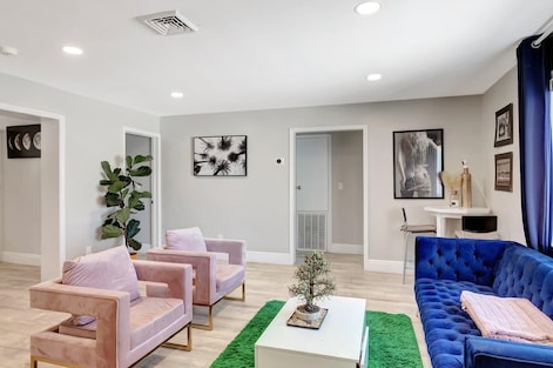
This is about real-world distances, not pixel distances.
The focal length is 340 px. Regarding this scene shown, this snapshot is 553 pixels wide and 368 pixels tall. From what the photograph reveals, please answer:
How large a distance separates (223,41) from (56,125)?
272cm

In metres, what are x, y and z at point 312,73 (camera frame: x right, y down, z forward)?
(0.38, -1.15, 3.46)

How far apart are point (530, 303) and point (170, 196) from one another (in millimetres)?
5131

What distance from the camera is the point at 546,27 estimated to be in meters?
2.29

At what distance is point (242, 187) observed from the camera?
5.53 meters

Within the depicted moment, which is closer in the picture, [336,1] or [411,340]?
[336,1]

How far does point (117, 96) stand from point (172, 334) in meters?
3.34

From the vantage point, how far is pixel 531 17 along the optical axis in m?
2.20

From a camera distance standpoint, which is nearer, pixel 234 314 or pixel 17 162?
pixel 234 314

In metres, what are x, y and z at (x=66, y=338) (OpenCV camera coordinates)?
(-1.27, 0.93, 2.10)

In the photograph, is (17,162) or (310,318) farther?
(17,162)

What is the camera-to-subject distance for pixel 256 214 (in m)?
5.47

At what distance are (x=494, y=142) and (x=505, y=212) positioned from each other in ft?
2.70

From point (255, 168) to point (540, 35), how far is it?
152 inches

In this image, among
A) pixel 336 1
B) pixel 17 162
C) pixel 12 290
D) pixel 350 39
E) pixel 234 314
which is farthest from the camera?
pixel 17 162

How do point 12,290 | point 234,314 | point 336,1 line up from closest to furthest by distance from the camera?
1. point 336,1
2. point 234,314
3. point 12,290

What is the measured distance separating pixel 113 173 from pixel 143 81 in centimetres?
162

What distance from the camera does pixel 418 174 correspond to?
4679 mm

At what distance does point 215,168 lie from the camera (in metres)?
5.64

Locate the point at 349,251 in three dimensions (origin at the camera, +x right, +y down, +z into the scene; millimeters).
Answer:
(1305, 1187, 6126)

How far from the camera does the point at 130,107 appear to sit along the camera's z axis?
17.0ft

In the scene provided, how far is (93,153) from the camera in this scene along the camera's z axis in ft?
15.0

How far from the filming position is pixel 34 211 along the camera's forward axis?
5333mm
